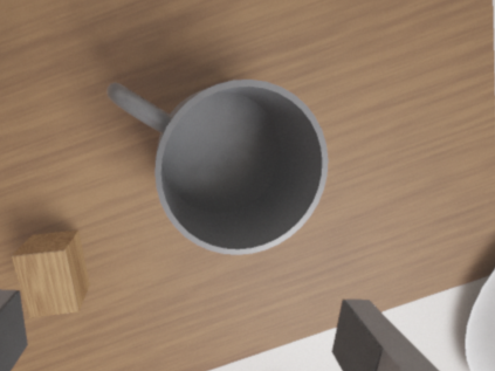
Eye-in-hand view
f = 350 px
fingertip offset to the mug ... Right 3.5 cm, up 2.5 cm, forward 15.5 cm
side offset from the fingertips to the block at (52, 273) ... Left 8.7 cm
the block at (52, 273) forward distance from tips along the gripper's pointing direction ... 11.0 cm
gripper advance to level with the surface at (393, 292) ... 16.9 cm
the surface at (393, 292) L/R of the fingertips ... Right
